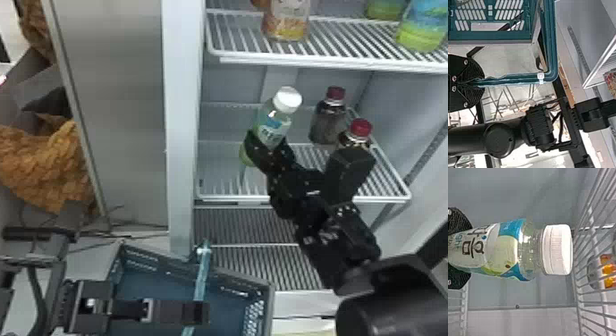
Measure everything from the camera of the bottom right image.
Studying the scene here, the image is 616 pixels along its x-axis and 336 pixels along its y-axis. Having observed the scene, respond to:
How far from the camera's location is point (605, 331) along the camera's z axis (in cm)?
40.0

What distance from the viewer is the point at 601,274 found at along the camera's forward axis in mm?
273

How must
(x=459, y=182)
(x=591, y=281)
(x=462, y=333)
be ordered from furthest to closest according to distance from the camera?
1. (x=462, y=333)
2. (x=591, y=281)
3. (x=459, y=182)

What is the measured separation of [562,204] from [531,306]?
0.265m

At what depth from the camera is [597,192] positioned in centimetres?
25.8

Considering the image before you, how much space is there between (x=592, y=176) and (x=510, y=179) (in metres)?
0.124

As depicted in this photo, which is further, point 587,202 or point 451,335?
point 451,335

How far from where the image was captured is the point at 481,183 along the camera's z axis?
265mm

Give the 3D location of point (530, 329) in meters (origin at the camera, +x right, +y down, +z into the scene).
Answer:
(-0.003, 0.184, 0.418)

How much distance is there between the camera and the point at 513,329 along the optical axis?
0.420 m

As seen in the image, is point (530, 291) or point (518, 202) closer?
point (518, 202)

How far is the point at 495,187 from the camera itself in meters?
0.277

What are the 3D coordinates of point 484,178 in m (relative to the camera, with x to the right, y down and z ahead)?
(-0.071, -0.109, 0.253)

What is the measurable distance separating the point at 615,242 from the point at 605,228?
0.882 ft

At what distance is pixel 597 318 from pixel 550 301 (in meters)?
0.116

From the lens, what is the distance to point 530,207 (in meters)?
0.340

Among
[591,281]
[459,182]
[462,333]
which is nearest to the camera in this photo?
[459,182]

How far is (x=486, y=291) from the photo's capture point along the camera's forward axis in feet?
1.531

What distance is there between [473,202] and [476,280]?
0.777 ft

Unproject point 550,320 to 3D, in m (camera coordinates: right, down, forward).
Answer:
(0.043, 0.162, 0.422)

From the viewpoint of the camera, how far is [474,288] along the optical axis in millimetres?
469

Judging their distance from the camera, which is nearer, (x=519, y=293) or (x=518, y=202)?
(x=518, y=202)

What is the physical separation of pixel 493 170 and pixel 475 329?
0.364 m
